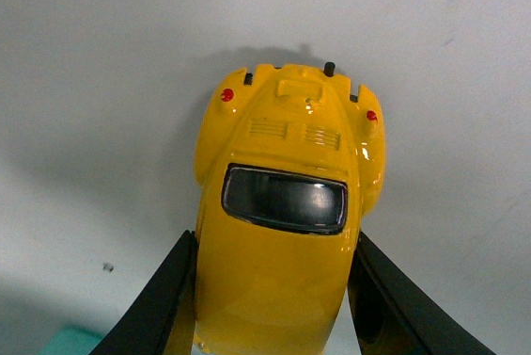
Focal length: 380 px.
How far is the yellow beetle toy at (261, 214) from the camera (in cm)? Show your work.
True size ~ 3.4 cm
Opposite edges: (199, 206), (359, 227)
Size in pixels = sqrt((359 - 199)**2 + (227 - 206)**2) = 161 px
Depth = focal length * true size / size in pixels = 380 * 3.4 / 161 = 8.0 cm
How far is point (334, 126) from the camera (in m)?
0.08
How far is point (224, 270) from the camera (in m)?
0.08
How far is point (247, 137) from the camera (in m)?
0.08
